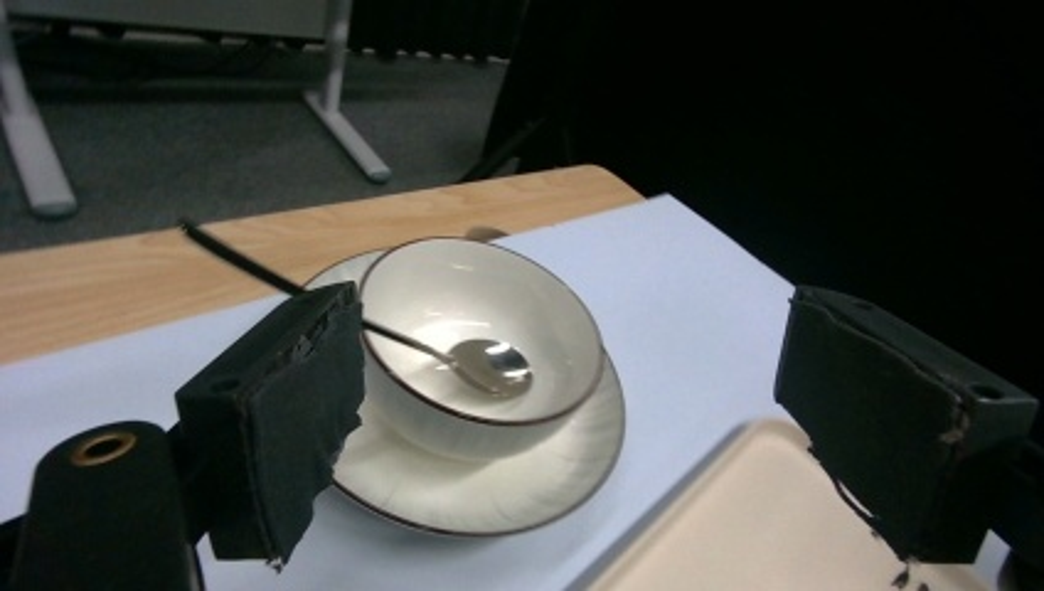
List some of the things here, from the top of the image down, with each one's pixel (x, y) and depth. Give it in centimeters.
- white bowl: [441, 294], 27.6 cm
- metal spoon: [493, 368], 27.2 cm
- white plate: [377, 469], 23.5 cm
- beige tray: [762, 513], 30.3 cm

